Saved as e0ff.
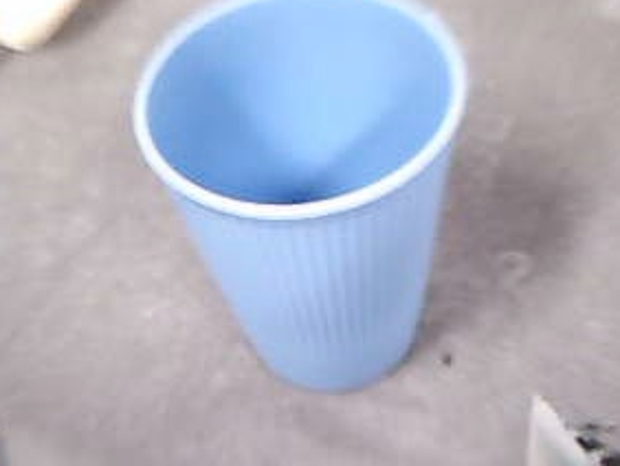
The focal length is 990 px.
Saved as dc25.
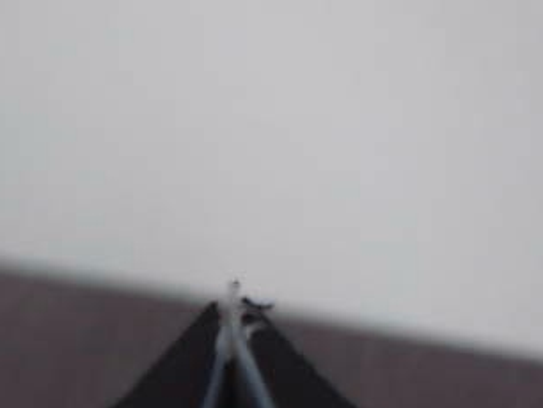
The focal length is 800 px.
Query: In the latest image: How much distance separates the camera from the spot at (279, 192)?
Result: The spot at (279, 192) sits about 30.3 inches away.
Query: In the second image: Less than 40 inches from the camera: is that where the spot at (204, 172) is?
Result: Yes.
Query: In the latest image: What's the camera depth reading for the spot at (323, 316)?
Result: 31.6 inches or so.
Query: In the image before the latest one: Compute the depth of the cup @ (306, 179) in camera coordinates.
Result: The camera is 12.1 inches from the cup @ (306, 179).
